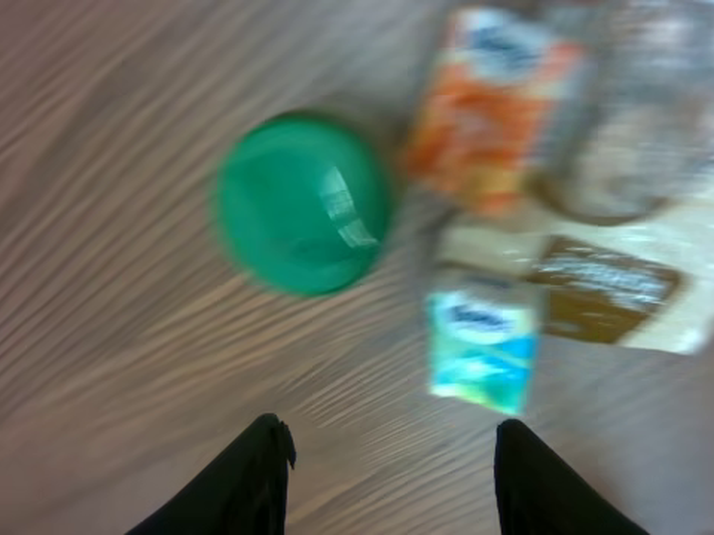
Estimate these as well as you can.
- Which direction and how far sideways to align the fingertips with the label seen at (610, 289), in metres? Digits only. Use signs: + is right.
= 0.098
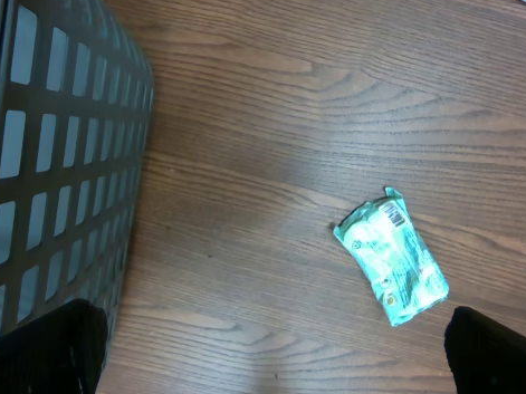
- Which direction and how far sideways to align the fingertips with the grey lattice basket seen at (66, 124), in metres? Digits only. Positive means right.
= -0.098
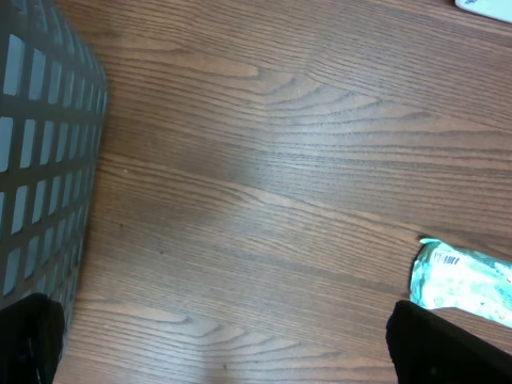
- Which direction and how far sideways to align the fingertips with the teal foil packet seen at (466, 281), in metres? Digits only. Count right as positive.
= 0.259
